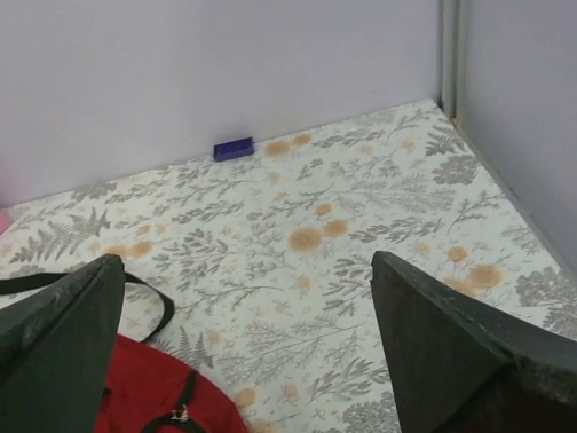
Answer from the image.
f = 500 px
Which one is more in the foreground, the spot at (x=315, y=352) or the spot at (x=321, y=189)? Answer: the spot at (x=315, y=352)
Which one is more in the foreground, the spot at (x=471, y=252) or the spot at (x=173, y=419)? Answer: the spot at (x=173, y=419)
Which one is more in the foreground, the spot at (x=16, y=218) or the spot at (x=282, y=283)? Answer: the spot at (x=282, y=283)
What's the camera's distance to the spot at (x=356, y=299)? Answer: approximately 0.538 m
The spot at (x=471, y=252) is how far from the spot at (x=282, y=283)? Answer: approximately 0.209 m
